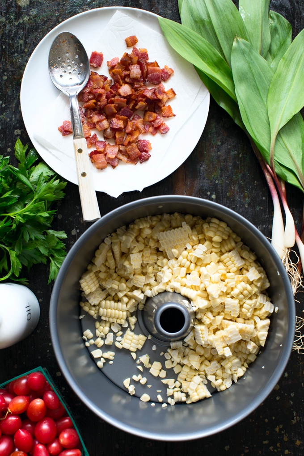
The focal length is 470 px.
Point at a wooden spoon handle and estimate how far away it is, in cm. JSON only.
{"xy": [85, 181], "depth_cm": 54.3}
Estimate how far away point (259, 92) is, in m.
0.576
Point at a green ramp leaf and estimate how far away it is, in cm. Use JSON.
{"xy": [199, 53], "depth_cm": 56.9}
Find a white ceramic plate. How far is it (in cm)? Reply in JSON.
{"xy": [50, 92], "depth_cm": 58.1}
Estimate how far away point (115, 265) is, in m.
0.557
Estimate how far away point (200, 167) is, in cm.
60.1
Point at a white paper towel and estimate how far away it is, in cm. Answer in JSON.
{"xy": [158, 142], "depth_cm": 58.0}
